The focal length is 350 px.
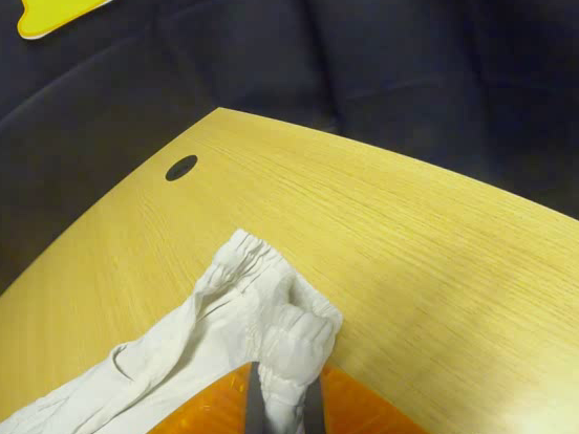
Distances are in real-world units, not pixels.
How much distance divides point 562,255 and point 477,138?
431 millimetres

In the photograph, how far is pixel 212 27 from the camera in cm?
47.4

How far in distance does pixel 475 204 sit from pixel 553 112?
0.35 metres

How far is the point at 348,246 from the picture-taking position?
9.28 inches

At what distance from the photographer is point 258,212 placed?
1.015 ft

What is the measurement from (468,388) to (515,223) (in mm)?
124

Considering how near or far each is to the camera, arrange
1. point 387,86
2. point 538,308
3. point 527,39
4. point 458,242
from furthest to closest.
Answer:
point 387,86
point 527,39
point 458,242
point 538,308

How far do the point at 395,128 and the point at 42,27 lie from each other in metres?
0.61

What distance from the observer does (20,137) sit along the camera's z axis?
0.37m

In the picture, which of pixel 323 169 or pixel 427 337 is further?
pixel 323 169

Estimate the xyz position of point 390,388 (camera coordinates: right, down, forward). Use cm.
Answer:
(5.4, 10.3, 15.1)

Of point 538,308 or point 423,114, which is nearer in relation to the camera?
point 538,308

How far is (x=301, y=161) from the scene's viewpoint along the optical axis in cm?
34.3

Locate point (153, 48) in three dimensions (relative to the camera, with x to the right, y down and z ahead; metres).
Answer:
(-0.214, -0.305, 0.441)

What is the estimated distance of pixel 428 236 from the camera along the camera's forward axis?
8.37 inches

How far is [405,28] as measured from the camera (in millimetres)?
419

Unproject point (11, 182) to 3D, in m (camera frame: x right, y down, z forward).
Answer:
(-0.437, -0.064, 0.392)

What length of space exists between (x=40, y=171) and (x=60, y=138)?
0.07 metres

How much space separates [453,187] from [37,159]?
552mm

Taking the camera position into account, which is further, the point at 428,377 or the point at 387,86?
the point at 387,86

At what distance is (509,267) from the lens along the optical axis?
170 millimetres

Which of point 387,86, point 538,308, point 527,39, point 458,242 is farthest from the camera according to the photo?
point 387,86

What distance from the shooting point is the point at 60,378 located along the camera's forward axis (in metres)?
0.25
